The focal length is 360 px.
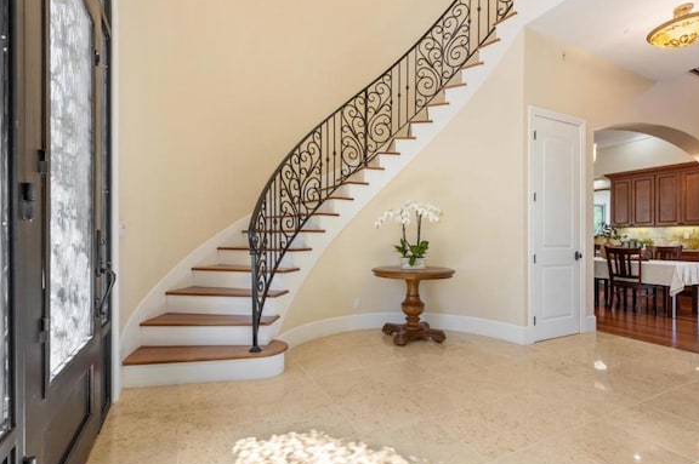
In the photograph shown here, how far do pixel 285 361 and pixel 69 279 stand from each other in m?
2.00

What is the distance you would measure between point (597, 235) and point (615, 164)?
1908mm

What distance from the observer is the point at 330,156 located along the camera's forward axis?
5339mm

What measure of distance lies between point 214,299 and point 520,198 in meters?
3.33

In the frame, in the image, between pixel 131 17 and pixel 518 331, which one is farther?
pixel 518 331

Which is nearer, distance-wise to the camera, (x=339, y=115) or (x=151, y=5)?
(x=151, y=5)

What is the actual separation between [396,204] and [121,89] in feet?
9.53

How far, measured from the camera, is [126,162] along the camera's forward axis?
10.0ft

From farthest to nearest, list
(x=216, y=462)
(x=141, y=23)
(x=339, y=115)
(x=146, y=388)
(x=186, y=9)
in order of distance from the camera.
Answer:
(x=339, y=115) → (x=186, y=9) → (x=141, y=23) → (x=146, y=388) → (x=216, y=462)

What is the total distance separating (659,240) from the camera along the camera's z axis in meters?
7.77

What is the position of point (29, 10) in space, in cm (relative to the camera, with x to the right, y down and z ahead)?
(-107, -74, 125)

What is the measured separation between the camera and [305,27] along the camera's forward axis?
5.12m

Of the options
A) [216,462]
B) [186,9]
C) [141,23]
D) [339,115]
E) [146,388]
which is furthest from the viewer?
[339,115]

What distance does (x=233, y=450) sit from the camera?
78.8 inches

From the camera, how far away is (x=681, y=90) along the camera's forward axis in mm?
5177

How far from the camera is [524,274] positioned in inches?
152

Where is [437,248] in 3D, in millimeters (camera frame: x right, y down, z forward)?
(1107, 215, 4458)

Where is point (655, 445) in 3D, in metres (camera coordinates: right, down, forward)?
(1.72, 1.20, 1.95)

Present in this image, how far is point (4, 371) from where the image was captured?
112 cm

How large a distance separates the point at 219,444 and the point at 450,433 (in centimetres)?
135

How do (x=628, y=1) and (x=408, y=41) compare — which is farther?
(x=408, y=41)

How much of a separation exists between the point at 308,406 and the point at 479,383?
1361 mm

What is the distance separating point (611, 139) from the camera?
838 cm
